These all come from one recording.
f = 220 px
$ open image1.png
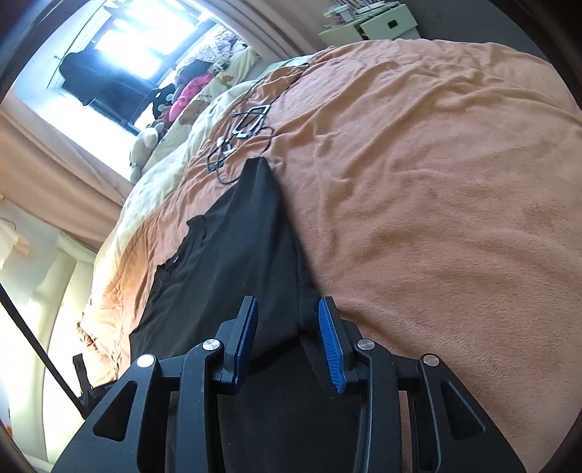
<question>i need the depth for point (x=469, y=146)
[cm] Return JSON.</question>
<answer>{"value_cm": 14.8}</answer>
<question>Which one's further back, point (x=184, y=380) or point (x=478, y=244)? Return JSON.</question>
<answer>{"value": "point (x=478, y=244)"}</answer>
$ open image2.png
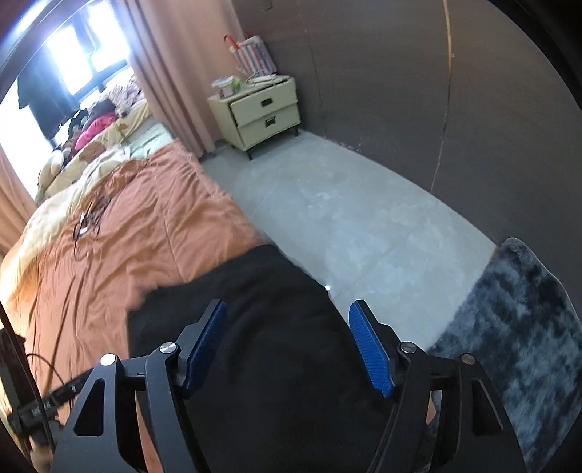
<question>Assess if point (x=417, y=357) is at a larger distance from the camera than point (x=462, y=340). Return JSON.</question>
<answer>{"value": false}</answer>
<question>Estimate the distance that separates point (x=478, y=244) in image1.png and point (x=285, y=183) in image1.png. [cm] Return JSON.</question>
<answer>{"value_cm": 26.7}</answer>
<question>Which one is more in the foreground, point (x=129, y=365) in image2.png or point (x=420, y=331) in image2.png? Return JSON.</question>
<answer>{"value": "point (x=129, y=365) in image2.png"}</answer>
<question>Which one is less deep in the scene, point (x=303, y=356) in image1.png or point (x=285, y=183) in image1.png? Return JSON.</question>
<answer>{"value": "point (x=303, y=356) in image1.png"}</answer>
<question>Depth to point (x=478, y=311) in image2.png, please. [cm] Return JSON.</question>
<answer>{"value_cm": 55.9}</answer>
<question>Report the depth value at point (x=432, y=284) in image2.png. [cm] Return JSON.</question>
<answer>{"value_cm": 68.1}</answer>
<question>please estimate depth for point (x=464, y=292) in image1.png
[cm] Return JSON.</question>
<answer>{"value_cm": 10.8}</answer>
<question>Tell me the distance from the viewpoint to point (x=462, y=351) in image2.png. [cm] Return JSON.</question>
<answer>{"value_cm": 50.5}</answer>
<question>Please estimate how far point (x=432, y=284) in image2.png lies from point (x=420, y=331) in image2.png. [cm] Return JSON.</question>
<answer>{"value_cm": 17.9}</answer>
